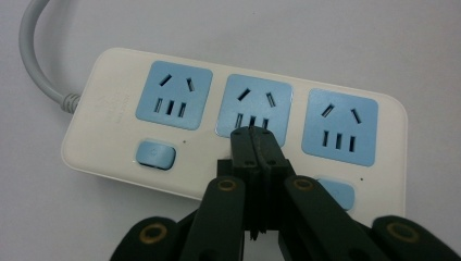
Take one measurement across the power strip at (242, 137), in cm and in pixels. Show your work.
Actual size ≈ 16.6 cm
Endpoints: (77, 109), (404, 165)
Size in pixels = √((404 − 77)² + (165 − 109)²) = 332 px
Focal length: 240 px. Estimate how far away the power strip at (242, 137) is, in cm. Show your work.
Depth = focal length × actual size / size in pixels = 240 × 16.6 / 332 = 12.0 cm
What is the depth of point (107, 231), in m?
0.135
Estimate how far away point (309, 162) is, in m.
0.113
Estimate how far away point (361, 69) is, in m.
0.156
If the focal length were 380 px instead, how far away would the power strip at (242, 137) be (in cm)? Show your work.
Depth = focal length × actual size / size in pixels = 380 × 16.6 / 332 = 19.0 cm
